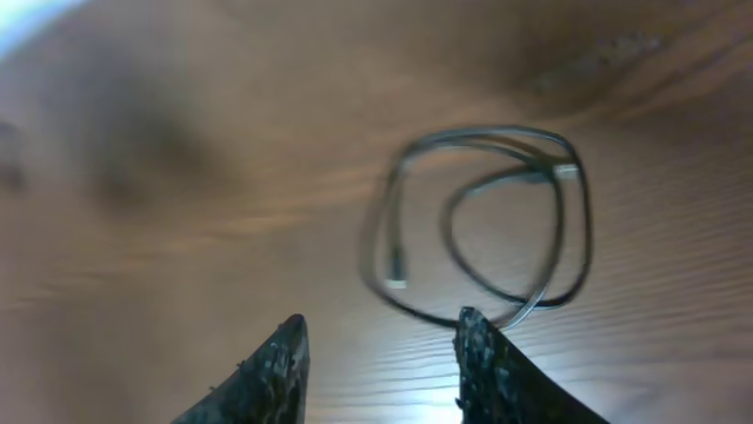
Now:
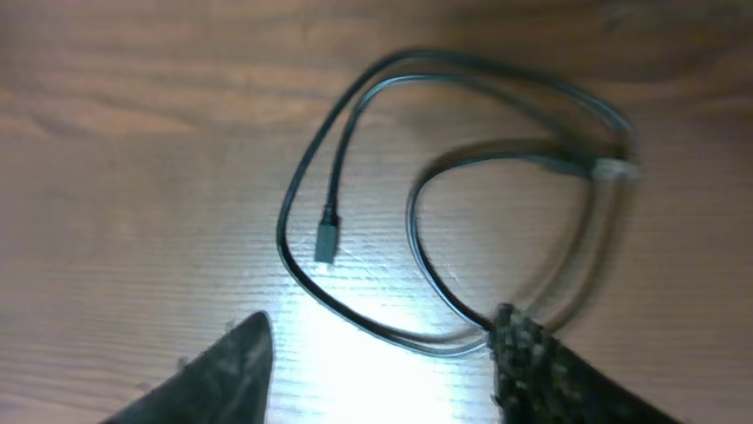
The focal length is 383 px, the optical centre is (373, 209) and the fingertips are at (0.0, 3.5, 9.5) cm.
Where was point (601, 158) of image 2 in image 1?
[558, 166]
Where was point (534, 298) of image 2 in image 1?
[550, 275]
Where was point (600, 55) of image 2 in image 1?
[537, 107]
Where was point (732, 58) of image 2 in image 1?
[619, 86]
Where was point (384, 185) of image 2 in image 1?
[426, 222]
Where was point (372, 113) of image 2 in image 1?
[410, 178]
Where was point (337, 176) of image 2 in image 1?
[396, 223]
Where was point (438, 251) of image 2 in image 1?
[474, 256]
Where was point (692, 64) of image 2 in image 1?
[595, 96]
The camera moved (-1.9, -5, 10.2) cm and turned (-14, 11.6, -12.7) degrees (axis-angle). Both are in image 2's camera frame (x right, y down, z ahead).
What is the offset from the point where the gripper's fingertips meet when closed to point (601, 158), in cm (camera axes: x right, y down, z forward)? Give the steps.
Same point in image 1: (558, 166)
Lens distortion: small
With the camera's turn undone = (558, 166) rotated by (14, -11.6, 12.7) degrees = (491, 108)
Shift in x = 491 - 601 = -110 px
Pixels from centre = 491 - 373 = 118 px
Depth = (focal length * move right - pixels from centre * move ahead) / shift = (383 * (-1.9) - 118 * 10.2) / (-110) = (-727.7 - 1203.6) / (-110) = -1931.3 / (-110) = 17.6 cm
Right of the camera ≈ 10.7 cm
Down from the camera ≈ -2.4 cm
Offset = (right, down, depth) - fingertips = (10.7, -2.4, 17.6) - (0.0, 3.5, 9.5) = (10.7, -5.9, 8.1) cm
Between the fingers? no
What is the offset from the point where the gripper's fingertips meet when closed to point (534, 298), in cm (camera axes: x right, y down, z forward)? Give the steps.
Same point in image 1: (550, 275)
Lens distortion: small
With the camera's turn undone = (550, 275) rotated by (14, -11.6, 12.7) degrees = (454, 206)
Shift in y = 206 - 298 = -92 px
Pixels from centre = 206 - 209 = -3 px
Depth = (focal length * move down - pixels from centre * move ahead) / shift = (383 * (-5) - (-3) * 10.2) / (-92) = (-1915 - (-30.6)) / (-92) = -1884.4 / (-92) = 20.5 cm
Right of the camera = (x - centre x) * depth / focal length = (534 - 373) * 20.5 / 383 = 8.6 cm
Down from the camera = (y - centre y) * depth / focal length = (298 - 209) * 20.5 / 383 = 4.8 cm
Offset = (right, down, depth) - fingertips = (8.6, 4.8, 20.5) - (0.0, 3.5, 9.5) = (8.6, 1.3, 11.0) cm
Between the fingers? no
